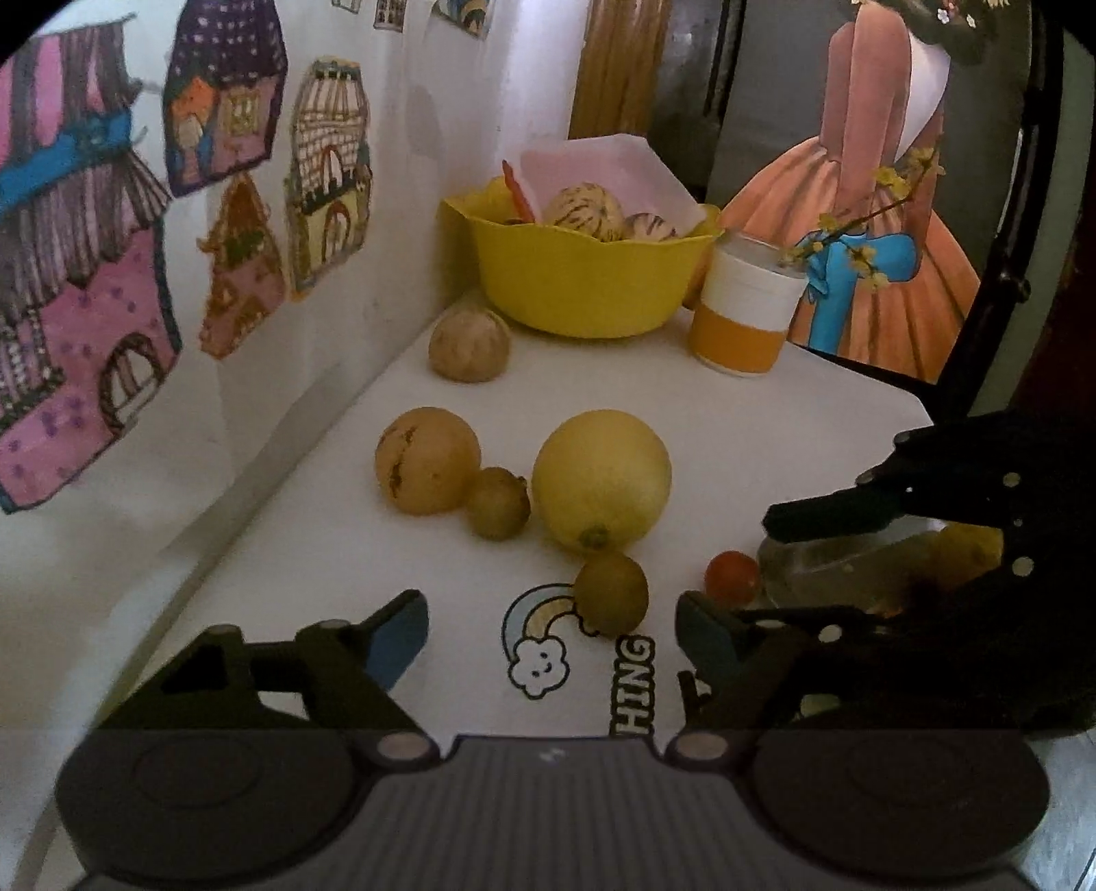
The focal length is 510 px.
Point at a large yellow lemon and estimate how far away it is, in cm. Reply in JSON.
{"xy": [603, 468], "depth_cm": 18.3}
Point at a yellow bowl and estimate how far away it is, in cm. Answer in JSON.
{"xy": [565, 283], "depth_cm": 31.8}
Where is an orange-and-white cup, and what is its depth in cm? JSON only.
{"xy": [751, 295], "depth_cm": 34.1}
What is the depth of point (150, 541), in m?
0.117
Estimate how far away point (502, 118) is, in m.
0.404
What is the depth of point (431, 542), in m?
0.201
